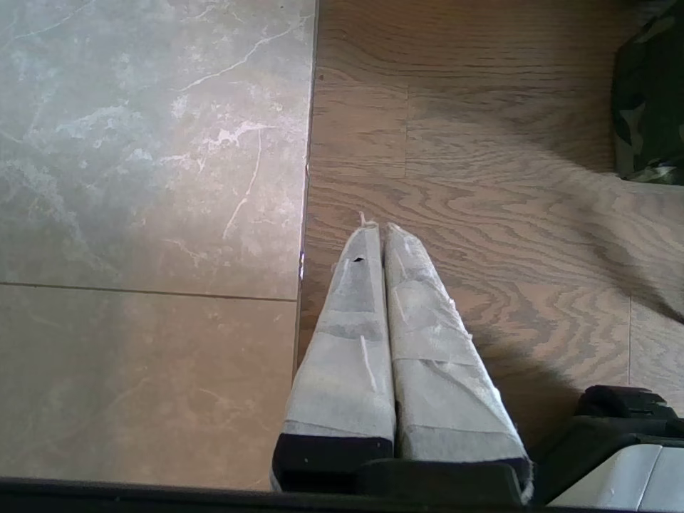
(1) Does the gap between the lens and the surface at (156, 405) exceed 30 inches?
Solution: No.
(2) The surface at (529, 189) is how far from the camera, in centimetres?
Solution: Approximately 62.6 centimetres.
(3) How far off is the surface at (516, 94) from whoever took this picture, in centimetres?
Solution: Approximately 63.5 centimetres.
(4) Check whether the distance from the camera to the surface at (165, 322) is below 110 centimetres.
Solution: Yes.
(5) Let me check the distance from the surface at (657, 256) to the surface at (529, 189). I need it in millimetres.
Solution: Approximately 193 millimetres.
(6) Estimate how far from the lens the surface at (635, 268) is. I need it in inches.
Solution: Approximately 24.5 inches.
